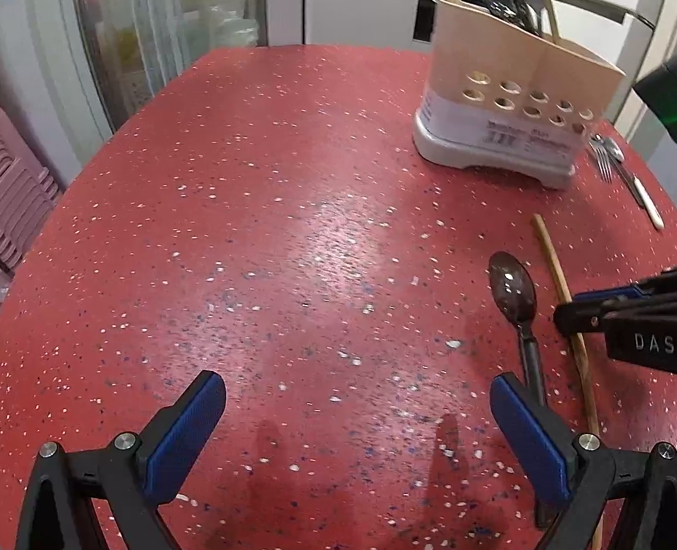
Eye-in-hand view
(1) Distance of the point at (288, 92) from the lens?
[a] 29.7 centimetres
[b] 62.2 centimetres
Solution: a
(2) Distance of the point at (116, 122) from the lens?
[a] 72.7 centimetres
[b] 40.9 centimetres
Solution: a
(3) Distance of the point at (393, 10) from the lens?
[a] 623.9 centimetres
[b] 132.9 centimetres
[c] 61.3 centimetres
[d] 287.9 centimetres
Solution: b
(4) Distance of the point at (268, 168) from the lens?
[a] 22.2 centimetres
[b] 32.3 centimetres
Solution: a
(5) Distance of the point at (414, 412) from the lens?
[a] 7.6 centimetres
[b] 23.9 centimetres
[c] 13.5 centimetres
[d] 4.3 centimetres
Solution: c
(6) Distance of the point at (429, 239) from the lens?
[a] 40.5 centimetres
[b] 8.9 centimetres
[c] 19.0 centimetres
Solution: c
